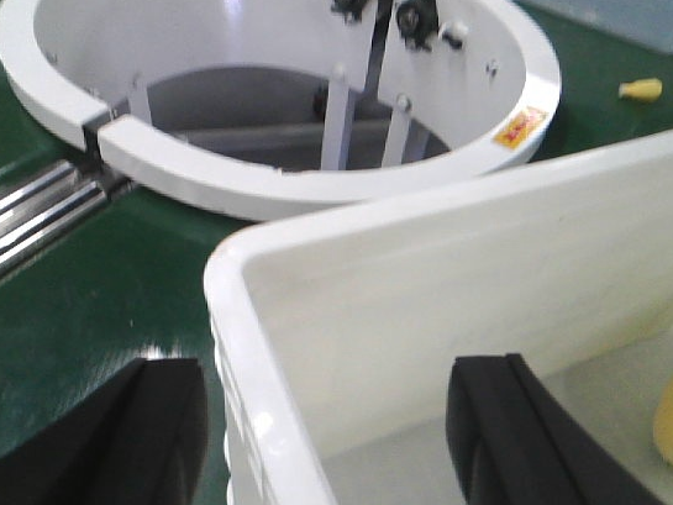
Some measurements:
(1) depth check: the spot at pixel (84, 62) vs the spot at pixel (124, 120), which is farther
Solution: It's the spot at pixel (84, 62).
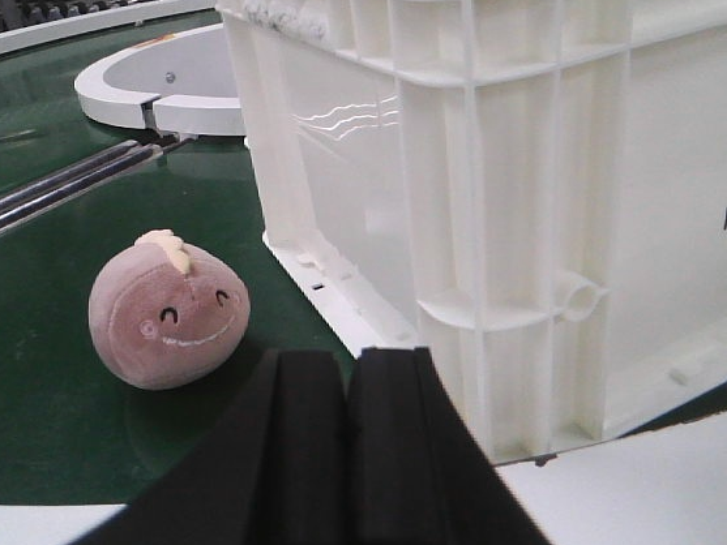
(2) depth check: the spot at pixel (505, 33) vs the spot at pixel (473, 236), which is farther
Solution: It's the spot at pixel (473, 236).
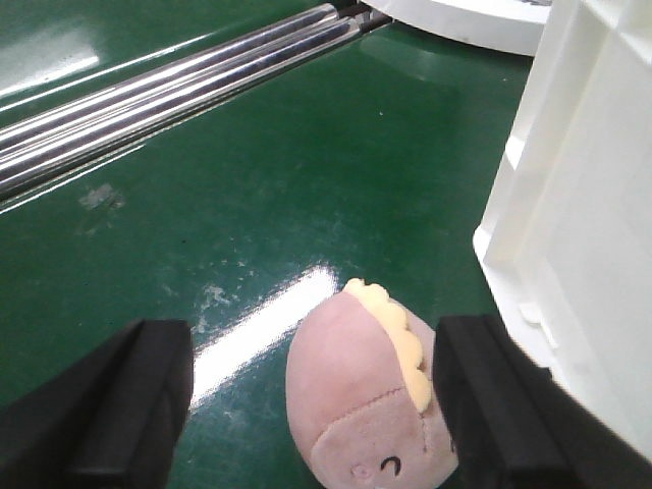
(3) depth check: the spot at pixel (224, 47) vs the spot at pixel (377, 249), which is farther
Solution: It's the spot at pixel (224, 47).
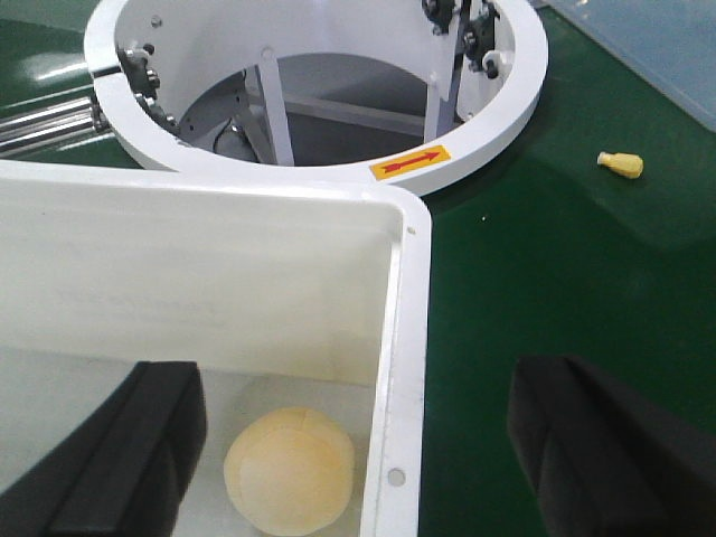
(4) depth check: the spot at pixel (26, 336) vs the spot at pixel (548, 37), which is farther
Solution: It's the spot at pixel (548, 37).
